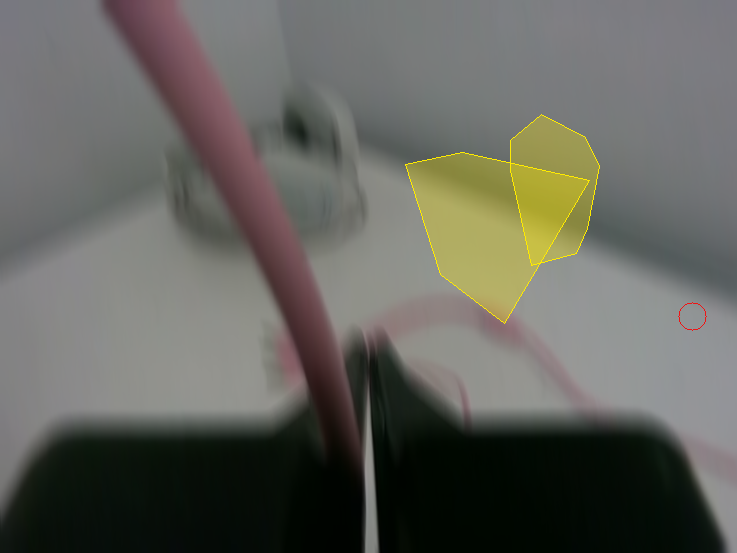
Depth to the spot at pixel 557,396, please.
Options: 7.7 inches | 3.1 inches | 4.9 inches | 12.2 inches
12.2 inches
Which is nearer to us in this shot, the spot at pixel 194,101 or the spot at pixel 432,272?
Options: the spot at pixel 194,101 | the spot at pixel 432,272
the spot at pixel 194,101
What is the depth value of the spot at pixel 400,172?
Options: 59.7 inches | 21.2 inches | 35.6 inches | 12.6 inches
21.2 inches
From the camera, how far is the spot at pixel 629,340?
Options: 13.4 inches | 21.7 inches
13.4 inches
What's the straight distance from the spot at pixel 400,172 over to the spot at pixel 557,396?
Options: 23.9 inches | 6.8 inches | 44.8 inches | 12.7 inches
12.7 inches
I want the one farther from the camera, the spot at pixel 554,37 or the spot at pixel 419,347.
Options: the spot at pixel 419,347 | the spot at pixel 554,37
the spot at pixel 554,37
